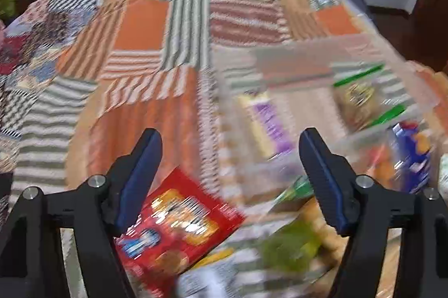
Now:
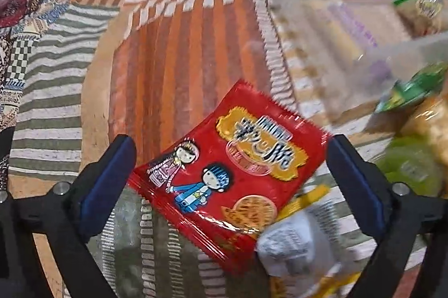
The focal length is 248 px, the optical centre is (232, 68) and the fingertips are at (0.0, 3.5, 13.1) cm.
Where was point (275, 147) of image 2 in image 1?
[194, 220]
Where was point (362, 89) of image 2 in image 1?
[271, 179]
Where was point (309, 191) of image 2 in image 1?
[218, 251]
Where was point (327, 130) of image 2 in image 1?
[238, 210]
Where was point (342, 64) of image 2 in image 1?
[258, 159]
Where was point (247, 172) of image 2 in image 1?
[169, 237]
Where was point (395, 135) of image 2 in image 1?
[294, 217]
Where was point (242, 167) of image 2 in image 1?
[166, 233]
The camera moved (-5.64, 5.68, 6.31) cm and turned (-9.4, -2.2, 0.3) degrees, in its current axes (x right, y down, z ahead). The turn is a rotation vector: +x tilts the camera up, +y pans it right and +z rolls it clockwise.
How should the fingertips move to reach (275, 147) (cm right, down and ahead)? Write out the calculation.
Match in image 1: (194, 220)
Lens distortion: too large to triangulate
Depth ≈ 15.7 cm
Right of the camera ≈ 2.9 cm
Down from the camera ≈ 5.3 cm
Offset = (right, down, depth) - fingertips = (2.9, 5.3, 15.7) - (0.0, 3.5, 13.1) = (2.9, 1.8, 2.6) cm
Would the fingertips close on that exact spot? no
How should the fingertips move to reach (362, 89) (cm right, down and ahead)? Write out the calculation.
Match in image 1: (271, 179)
Lens distortion: too large to triangulate
Depth ≈ 16.0 cm
Right of the camera ≈ 9.3 cm
Down from the camera ≈ 1.5 cm
Offset = (right, down, depth) - fingertips = (9.3, 1.5, 16.0) - (0.0, 3.5, 13.1) = (9.3, -2.0, 2.9) cm
Would the fingertips close on that exact spot? no
